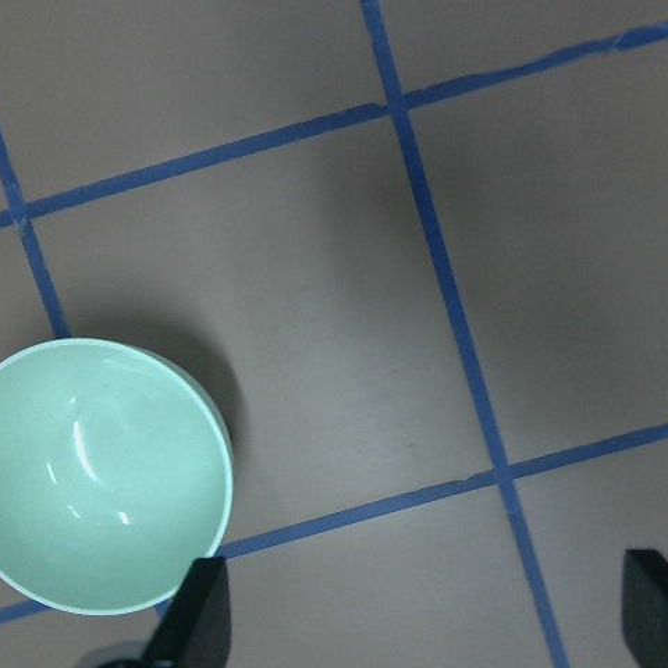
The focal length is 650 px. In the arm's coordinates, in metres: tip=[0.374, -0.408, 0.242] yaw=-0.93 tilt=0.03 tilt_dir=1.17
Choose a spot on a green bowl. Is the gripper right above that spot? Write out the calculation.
Green bowl: at (91, 455)
Where the gripper would land: (400, 396)
Error right in the picture ≈ -0.188 m
Error up in the picture ≈ -0.031 m
Picture right, in the arm's axes = (cos(yaw), sin(yaw)) = (cos(-0.93), sin(-0.93)) = (0.598, -0.802)
Picture up, in the arm's axes = (-sin(yaw), cos(yaw)) = (0.802, 0.598)
Move = error right × picture right + error up × picture up = -0.188 × (0.598, -0.802) + (-0.031) × (0.802, 0.598) = (-0.137, 0.132) m
Goal = tip + move = (0.374, -0.408) + (-0.137, 0.132) = (0.237, -0.276) m
Length of the move = √((-0.137)² + 0.132²) = 0.190 m
Lined up (within 0.02 m)? 0.190 ≥ 0.02, so no
